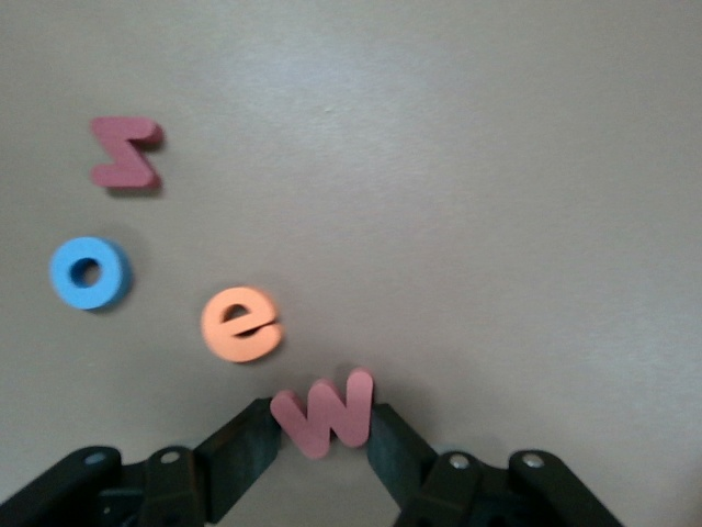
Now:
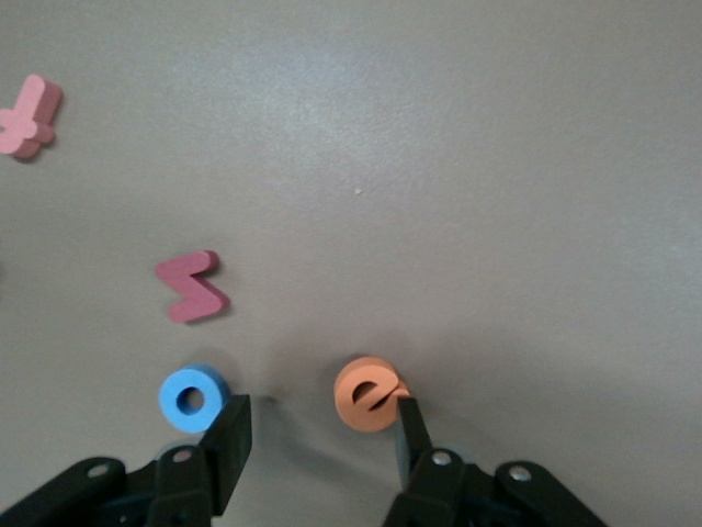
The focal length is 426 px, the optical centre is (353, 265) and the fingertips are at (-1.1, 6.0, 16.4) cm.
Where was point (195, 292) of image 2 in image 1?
[127, 159]
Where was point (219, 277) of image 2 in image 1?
[158, 154]
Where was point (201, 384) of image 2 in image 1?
[103, 258]
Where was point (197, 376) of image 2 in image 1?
[101, 248]
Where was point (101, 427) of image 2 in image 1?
out of view
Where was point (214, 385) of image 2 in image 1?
[116, 263]
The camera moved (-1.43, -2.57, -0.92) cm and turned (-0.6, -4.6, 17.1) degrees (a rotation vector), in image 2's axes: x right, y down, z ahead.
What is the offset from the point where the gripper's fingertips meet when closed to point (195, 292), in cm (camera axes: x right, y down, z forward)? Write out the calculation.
Same point in image 1: (127, 159)
Lens distortion: small
Corrected for the turn = (127, 159) rotated by (0.6, 4.6, -17.1) degrees = (148, 222)
Disparity in y = 222 - 292 = -70 px
Pixels from centre = 222 - 265 = -43 px
Depth = (focal length * move down - pixels from centre * move ahead) / disparity = (426 * (-2.57) - (-43) * (-0.92)) / (-70) = (-1094.82 - 39.56) / (-70) = -1134.38 / (-70) = 16.2 cm
Right of the camera = (x - centre x) * depth / focal length = (195 - 353) * 16.2 / 426 = -6.0 cm
Down from the camera = (y - centre y) * depth / focal length = (292 - 265) * 16.2 / 426 = 1.0 cm
From the fingertips = (right, down, depth) - fingertips = (-6.0, 1.0, 16.2) - (-1.1, 6.0, 16.4) = (-4.9, -5.0, -0.2) cm
Between the fingers? no
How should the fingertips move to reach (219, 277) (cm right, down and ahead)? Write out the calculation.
Same point in image 1: (158, 154)
Lens distortion: small
Corrected for the turn = (158, 154) rotated by (0.6, 4.6, -17.1) degrees = (174, 209)
Disparity in y = 209 - 277 = -68 px
Pixels from centre = 209 - 265 = -56 px
Depth = (focal length * move down - pixels from centre * move ahead) / disparity = (426 * (-2.57) - (-56) * (-0.92)) / (-68) = (-1094.82 - 51.52) / (-68) = -1146.34 / (-68) = 16.9 cm
Right of the camera = (x - centre x) * depth / focal length = (219 - 353) * 16.9 / 426 = -5.3 cm
Down from the camera = (y - centre y) * depth / focal length = (277 - 265) * 16.9 / 426 = 0.5 cm
From the fingertips = (right, down, depth) - fingertips = (-5.3, 0.5, 16.9) - (-1.1, 6.0, 16.4) = (-4.2, -5.5, 0.5) cm
Between the fingers? no
